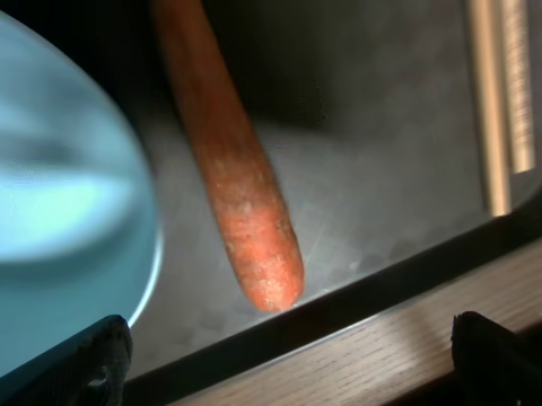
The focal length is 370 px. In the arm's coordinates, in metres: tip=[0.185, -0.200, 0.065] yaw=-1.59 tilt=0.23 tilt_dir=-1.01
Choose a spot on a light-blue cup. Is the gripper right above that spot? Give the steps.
Light-blue cup: pixel (9, 306)
Where the gripper would land: (266, 257)
Gap right in the image ≈ -0.101 m
Gap up in the image ≈ -0.024 m
Image right, in the arm's axes = (cos(yaw), sin(yaw)) = (cos(-1.59), sin(-1.59)) = (-0.019, -1.000)
Image up, in the arm's axes = (-sin(yaw), cos(yaw)) = (1.000, -0.019)
Move = gap right * image right + gap up * image up = -0.101 * (-0.019, -1.000) + (-0.024) * (1.000, -0.019) = (-0.022, 0.101) m
Goal = tip + move = (0.185, -0.200) + (-0.022, 0.101) = (0.163, -0.099) m
Length of the move = sqrt((-0.022)^2 + 0.101^2) = 0.103 m
Lined up (within 0.02 m)? 0.103 >= 0.02, so no
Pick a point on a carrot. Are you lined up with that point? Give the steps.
Carrot: pixel (245, 196)
Where the gripper would land: (266, 257)
Gap right in the image ≈ -0.006 m
Gap up in the image ≈ 0.023 m
Image right, in the arm's axes = (cos(yaw), sin(yaw)) = (cos(-1.59), sin(-1.59)) = (-0.019, -1.000)
Image up, in the arm's axes = (-sin(yaw), cos(yaw)) = (1.000, -0.019)
Move = gap right * image right + gap up * image up = -0.006 * (-0.019, -1.000) + 0.023 * (1.000, -0.019) = (0.023, 0.006) m
Goal = tip + move = (0.185, -0.200) + (0.023, 0.006) = (0.208, -0.194) m
Length of the move = sqrt(0.023^2 + 0.006^2) = 0.024 m
Lined up (within 0.02 m)? 0.024 >= 0.02, so no
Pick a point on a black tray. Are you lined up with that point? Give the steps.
Black tray: pixel (350, 68)
Where the gripper would land: (266, 257)
Gap right in the image ≈ 0.038 m
Gap up in the image ≈ 0.067 m
Image right, in the arm's axes = (cos(yaw), sin(yaw)) = (cos(-1.59), sin(-1.59)) = (-0.019, -1.000)
Image up, in the arm's axes = (-sin(yaw), cos(yaw)) = (1.000, -0.019)
Move = gap right * image right + gap up * image up = 0.038 * (-0.019, -1.000) + 0.067 * (1.000, -0.019) = (0.066, -0.039) m
Goal = tip + move = (0.185, -0.200) + (0.066, -0.039) = (0.251, -0.239) m
Length of the move = sqrt(0.066^2 + (-0.039)^2) = 0.077 m
Lined up (within 0.02 m)? 0.077 >= 0.02, so no
